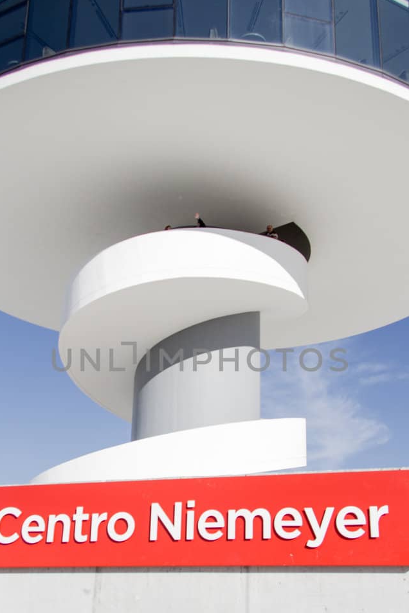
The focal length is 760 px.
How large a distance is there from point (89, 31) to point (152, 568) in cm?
900

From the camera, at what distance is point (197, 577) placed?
27.2 feet

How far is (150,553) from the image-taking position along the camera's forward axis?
8536 millimetres

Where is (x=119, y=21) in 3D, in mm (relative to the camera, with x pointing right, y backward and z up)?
(-1421, -13083, 4769)

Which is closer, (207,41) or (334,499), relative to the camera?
(334,499)

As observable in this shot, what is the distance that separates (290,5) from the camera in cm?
1327

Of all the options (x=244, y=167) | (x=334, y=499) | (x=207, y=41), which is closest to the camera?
(x=334, y=499)

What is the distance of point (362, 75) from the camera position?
13070 mm

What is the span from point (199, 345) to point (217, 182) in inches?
134

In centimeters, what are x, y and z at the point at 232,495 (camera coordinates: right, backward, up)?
(32, -855, -216)

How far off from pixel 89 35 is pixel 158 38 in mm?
1213

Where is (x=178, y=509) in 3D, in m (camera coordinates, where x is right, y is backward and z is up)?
(-0.30, -8.65, -2.35)

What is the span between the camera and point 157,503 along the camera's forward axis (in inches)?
345

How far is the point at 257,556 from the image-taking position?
816 cm

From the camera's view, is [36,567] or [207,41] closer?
[36,567]

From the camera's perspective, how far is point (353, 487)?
8.17 metres

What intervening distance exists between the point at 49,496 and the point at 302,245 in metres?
9.86

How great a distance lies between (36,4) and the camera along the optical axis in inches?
547

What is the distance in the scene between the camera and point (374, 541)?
7.82 m

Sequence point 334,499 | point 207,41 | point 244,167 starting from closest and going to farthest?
1. point 334,499
2. point 207,41
3. point 244,167

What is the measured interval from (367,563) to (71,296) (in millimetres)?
9654

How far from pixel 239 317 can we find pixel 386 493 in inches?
327

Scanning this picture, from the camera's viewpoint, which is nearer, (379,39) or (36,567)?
(36,567)
